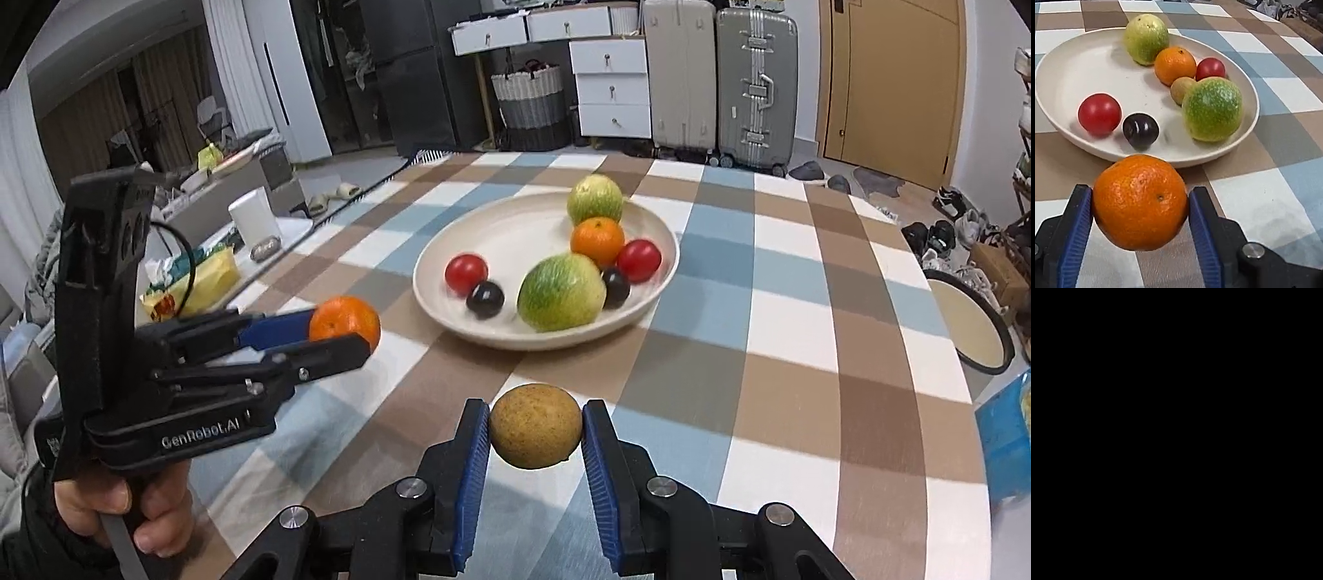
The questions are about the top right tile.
Query: How wide does the red fruit at <1099, 114> measure?
Result: 3.1 cm
Query: From this vantage point, how far off is the plate at <1057, 85>?
Result: 26.2 cm
